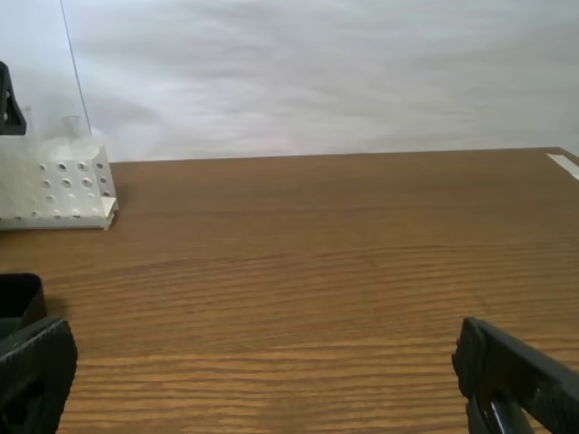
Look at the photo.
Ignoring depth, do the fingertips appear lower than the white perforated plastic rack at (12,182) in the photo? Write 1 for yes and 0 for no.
1
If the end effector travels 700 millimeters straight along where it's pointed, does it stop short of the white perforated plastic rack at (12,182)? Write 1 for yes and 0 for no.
0
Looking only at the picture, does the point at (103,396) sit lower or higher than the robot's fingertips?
lower
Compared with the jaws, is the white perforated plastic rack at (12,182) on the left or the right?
left
